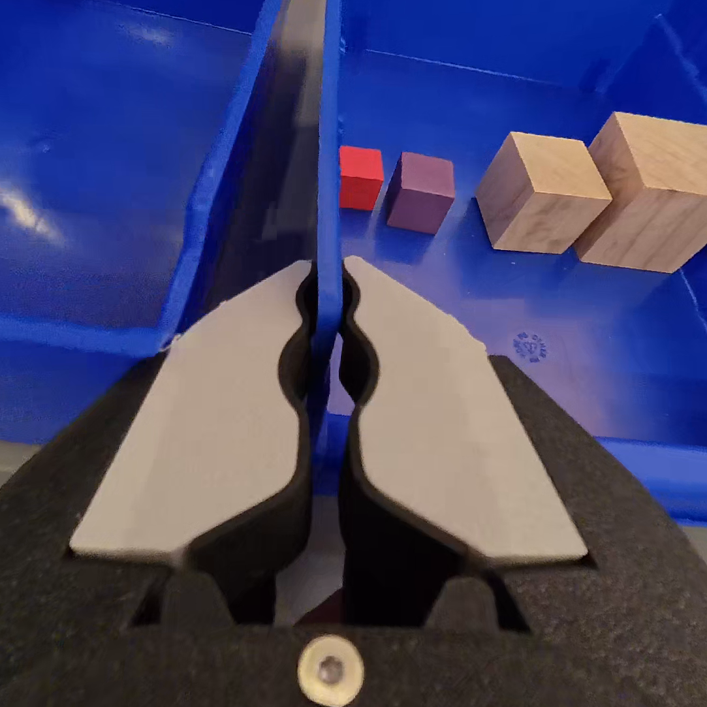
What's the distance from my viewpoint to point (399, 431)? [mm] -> 81
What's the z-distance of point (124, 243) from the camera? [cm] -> 21.2
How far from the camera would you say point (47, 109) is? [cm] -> 23.9
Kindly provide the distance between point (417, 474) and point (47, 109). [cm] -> 26.5
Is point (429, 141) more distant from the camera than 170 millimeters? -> Yes.
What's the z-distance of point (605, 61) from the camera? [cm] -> 32.4
